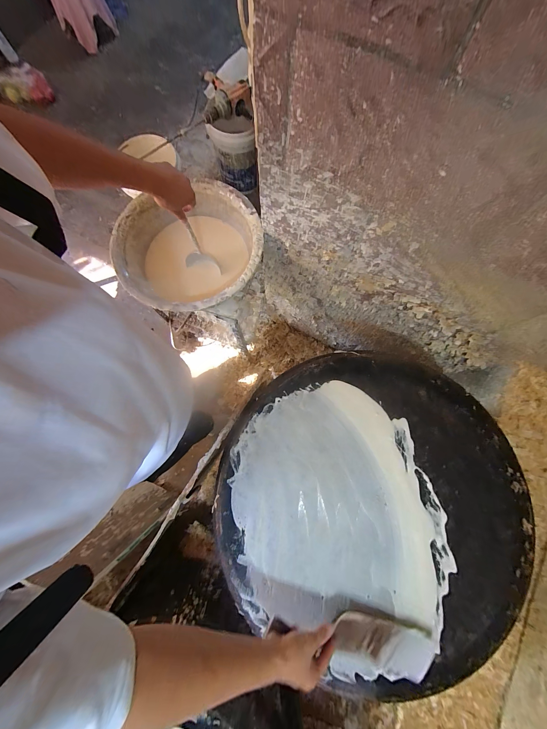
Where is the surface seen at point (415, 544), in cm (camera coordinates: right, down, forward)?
(27.7, 35.0, 48.5)

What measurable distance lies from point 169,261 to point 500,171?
786 millimetres

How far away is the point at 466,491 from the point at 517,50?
0.645 meters

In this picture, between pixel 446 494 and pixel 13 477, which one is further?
pixel 446 494

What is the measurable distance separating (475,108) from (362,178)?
161 millimetres

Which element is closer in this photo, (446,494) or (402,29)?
(402,29)

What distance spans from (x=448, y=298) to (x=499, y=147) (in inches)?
12.57

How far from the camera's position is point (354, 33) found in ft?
0.968

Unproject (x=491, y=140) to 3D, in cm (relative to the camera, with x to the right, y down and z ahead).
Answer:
(28.2, -28.9, 32.2)

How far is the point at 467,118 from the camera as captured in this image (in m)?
0.315

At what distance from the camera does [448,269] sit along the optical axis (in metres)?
0.524

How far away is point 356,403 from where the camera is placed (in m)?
0.533

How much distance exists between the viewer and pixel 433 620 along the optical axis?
45.5 centimetres

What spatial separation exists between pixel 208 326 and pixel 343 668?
3.438 feet

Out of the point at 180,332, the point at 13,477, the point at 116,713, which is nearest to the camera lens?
the point at 13,477

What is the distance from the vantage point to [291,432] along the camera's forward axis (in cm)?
52.0

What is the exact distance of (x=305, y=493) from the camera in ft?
1.635

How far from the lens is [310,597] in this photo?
1.535 feet

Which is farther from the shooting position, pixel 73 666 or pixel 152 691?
pixel 152 691

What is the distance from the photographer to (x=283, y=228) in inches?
25.51

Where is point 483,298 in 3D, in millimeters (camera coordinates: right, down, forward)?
(460, -144, 546)

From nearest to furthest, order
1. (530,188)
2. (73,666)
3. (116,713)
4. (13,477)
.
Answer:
(13,477) → (73,666) → (116,713) → (530,188)

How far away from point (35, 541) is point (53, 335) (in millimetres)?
149
